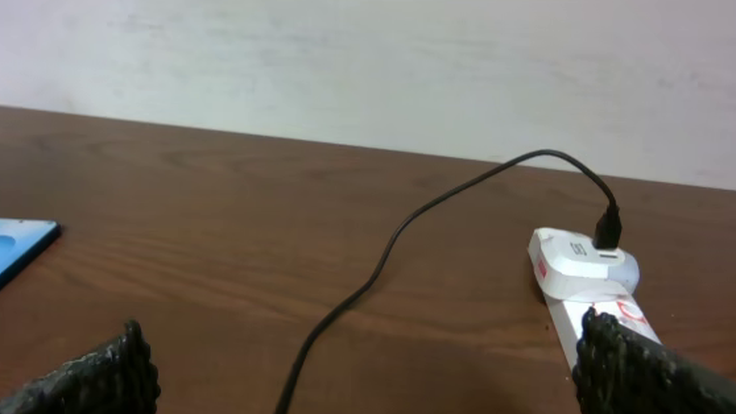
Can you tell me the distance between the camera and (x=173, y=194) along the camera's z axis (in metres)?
0.471

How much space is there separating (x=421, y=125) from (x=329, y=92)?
0.136 metres

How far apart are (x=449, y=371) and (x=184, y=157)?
43.1 centimetres

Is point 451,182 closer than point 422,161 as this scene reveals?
Yes

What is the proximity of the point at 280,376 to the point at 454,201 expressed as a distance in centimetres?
29.4

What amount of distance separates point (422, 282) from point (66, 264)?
1.009 ft

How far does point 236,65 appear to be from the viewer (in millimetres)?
589

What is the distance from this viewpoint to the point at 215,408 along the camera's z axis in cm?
25.7

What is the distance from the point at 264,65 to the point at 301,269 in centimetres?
33.6

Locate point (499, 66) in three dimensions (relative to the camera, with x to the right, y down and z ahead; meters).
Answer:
(0.167, -0.180, 0.552)

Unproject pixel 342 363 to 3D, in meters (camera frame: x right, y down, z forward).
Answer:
(-0.018, 0.107, 0.292)

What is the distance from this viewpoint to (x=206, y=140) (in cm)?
60.2

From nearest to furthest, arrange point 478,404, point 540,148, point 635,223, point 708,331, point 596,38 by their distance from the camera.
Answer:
point 478,404
point 708,331
point 635,223
point 596,38
point 540,148

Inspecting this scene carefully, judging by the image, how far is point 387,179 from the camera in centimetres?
53.4

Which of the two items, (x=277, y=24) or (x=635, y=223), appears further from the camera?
(x=277, y=24)

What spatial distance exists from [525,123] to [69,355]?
0.556m

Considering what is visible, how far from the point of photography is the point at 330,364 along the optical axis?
0.291 meters

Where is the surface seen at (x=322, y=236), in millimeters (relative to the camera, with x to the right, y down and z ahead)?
(-45, 29, 420)

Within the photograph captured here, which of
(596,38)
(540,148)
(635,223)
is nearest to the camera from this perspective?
(635,223)

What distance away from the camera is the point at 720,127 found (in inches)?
21.87

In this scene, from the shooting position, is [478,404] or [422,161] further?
[422,161]

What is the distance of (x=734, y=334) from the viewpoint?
1.130ft

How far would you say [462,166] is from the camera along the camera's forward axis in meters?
0.583
